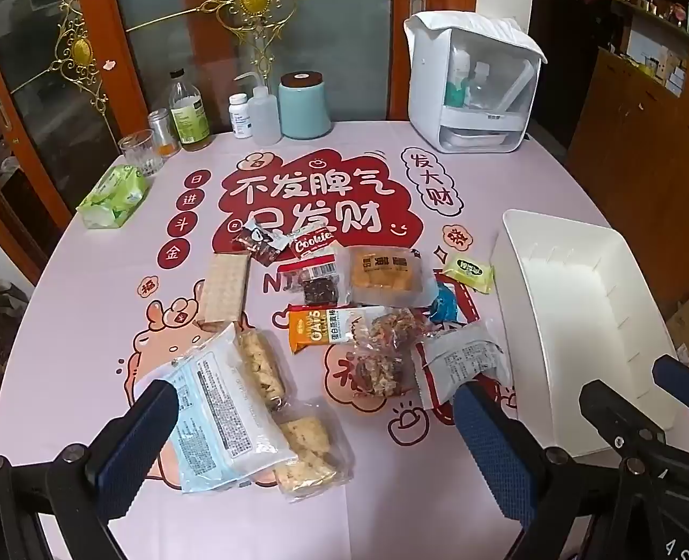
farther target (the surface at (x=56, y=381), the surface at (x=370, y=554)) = the surface at (x=56, y=381)
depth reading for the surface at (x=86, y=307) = 39.6 cm
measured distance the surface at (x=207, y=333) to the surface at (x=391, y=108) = 69.0 cm
